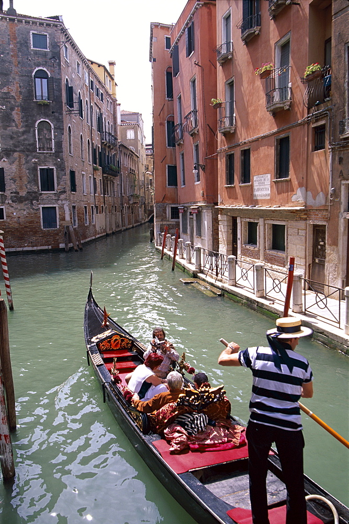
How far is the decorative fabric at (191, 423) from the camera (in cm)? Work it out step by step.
Edge pixels: (173, 422), (207, 422)
Physical size ≈ 31.7 cm
Apparent size = 207 - 173 = 34 px
Focal length ≈ 410 px
Distance from the camera = focal length · physical size / apparent size = 410 · 31.7 / 34 = 382.3 cm
